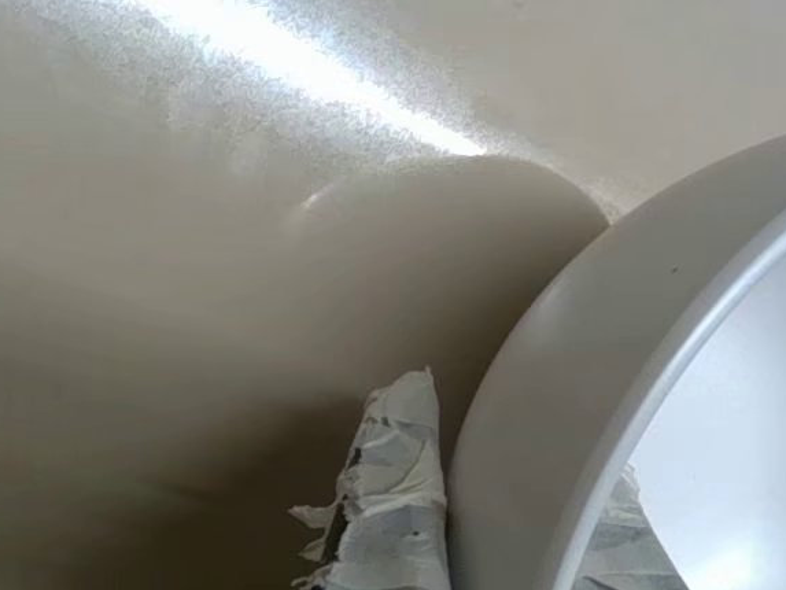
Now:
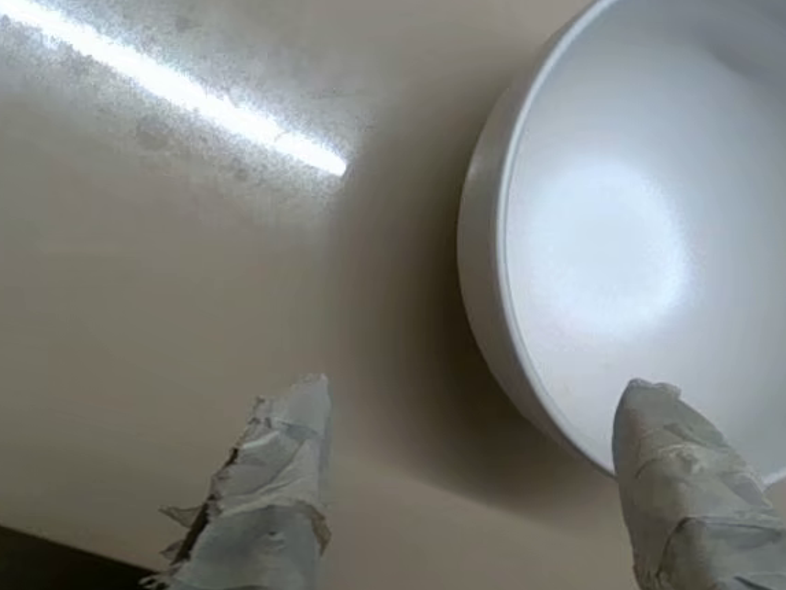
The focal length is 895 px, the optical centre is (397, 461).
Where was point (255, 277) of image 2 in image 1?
[150, 455]
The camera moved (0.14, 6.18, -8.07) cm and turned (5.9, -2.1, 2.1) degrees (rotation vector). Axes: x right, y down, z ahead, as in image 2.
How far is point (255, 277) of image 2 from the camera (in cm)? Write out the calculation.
Match in image 1: (150, 455)
Lens distortion: small
With the camera's turn undone = (150, 455) rotated by (-5.9, 2.1, -2.1) degrees = (185, 555)
Parallax in y = 555 - 277 = 278 px
Pixels from centre = 555 - 461 = 94 px
Depth = (focal length · move down - pixels from centre · move ahead) / parallax = (895 · 6.18 - 94 · (-8.07)) / 278 = (5531.1 - (-758.58)) / 278 = 6289.68 / 278 = 22.6 cm
